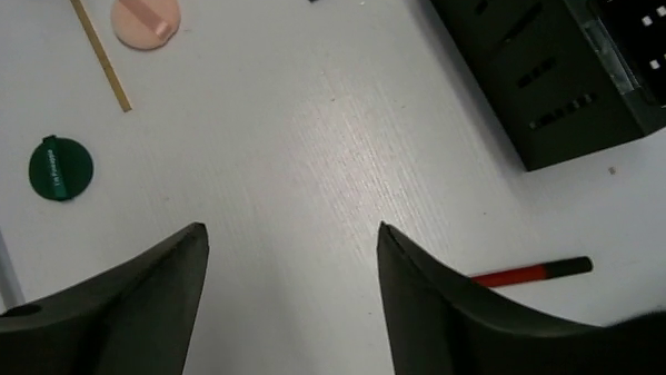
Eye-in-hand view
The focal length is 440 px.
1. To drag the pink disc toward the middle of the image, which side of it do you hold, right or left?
right
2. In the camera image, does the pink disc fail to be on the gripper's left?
no
